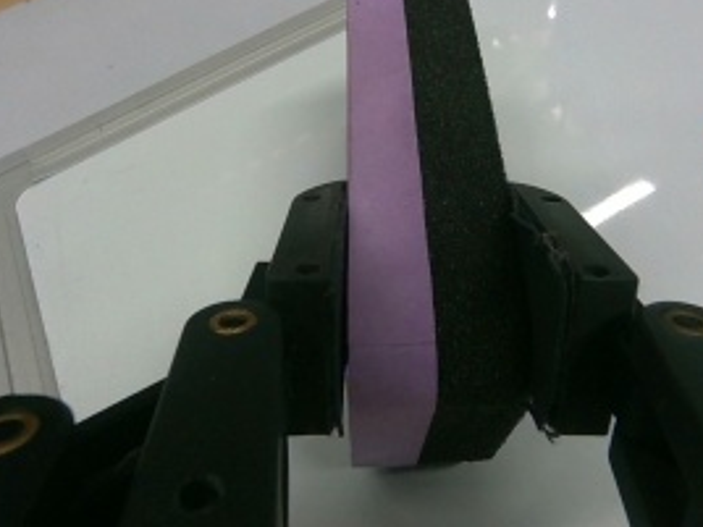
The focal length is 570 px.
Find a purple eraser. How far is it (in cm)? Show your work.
Pixel: (394, 352)
Endpoints: (350, 216), (423, 216)
Apparent span = 423 - 350 = 73 px
True span ≈ 1.1 cm
Distance = focal length * true span / apparent span = 570 * 1.1 / 73 = 8.6 cm
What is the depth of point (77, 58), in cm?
23.3
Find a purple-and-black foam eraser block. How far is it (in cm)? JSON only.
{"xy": [439, 357], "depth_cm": 7.9}
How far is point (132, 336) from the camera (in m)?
0.15
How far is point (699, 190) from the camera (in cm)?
15.2
